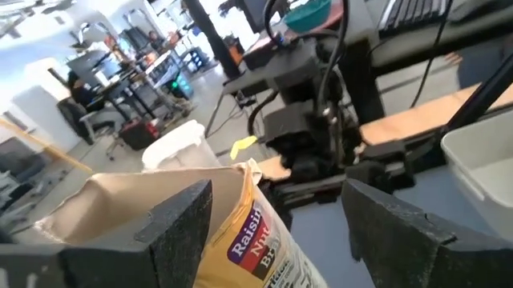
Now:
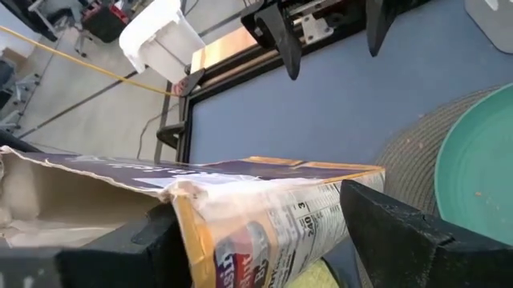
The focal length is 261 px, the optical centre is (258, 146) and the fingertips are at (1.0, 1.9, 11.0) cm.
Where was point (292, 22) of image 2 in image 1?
[283, 197]
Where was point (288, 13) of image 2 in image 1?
[281, 191]
